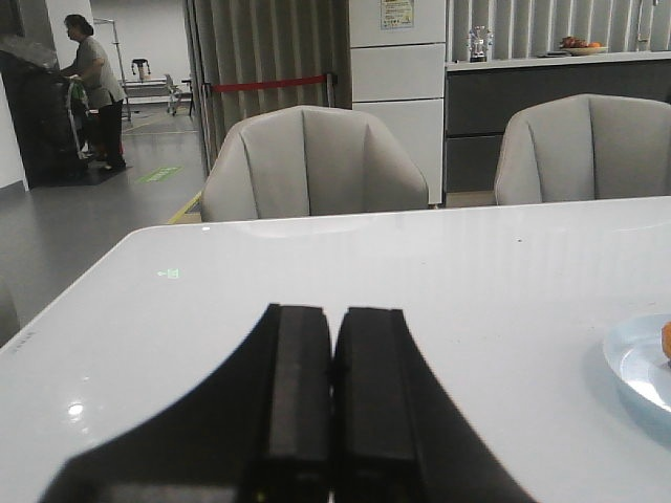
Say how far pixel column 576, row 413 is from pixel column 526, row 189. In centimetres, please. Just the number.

70.8

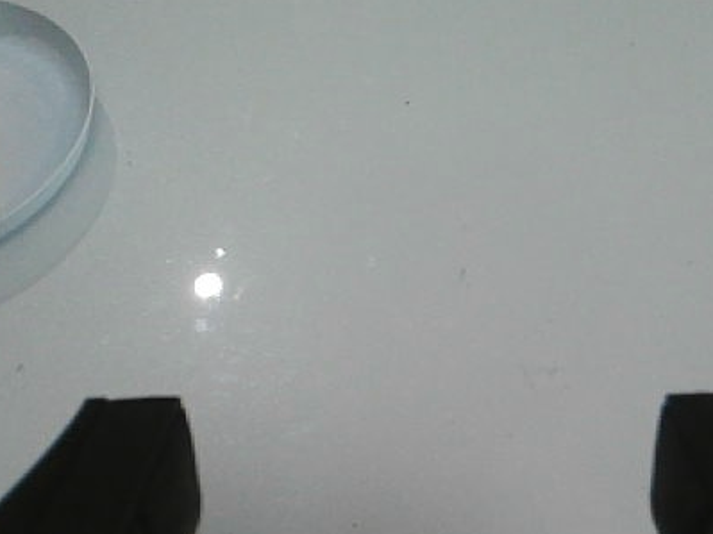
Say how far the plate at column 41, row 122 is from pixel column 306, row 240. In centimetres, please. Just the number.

16.5

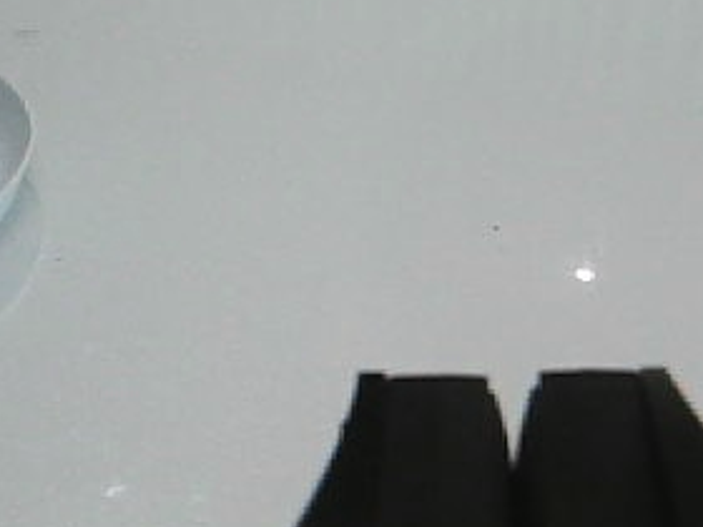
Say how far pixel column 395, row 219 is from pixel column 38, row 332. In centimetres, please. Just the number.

12.8

